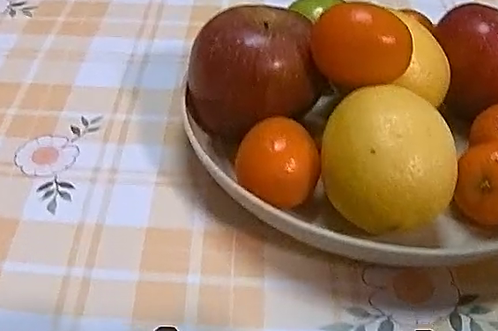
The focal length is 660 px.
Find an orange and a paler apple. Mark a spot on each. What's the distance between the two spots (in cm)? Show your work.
Orange: pixel (278, 158), depth ≈ 26.1 cm
Paler apple: pixel (249, 66), depth ≈ 27.5 cm
Offset across the image ≈ 4.1 cm
Depth offset = 27.5 - 26.1 = 1.4 cm
Straight-line distance = √(offset across the image² + depth offset²) = √(4.1² + 1.4²) = 4.3 cm
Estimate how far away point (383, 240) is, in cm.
27.3
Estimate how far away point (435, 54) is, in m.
0.304
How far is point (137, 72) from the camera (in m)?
0.357
